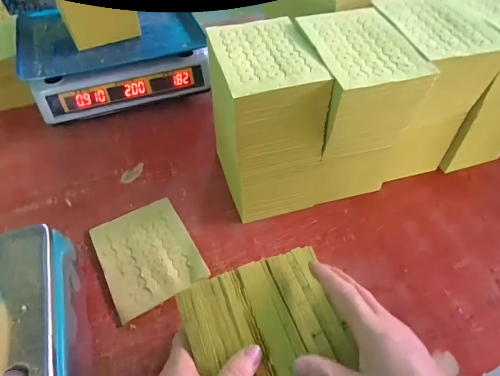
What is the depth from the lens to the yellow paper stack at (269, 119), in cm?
49.1
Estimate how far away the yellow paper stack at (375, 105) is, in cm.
50.6
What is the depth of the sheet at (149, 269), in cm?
47.9
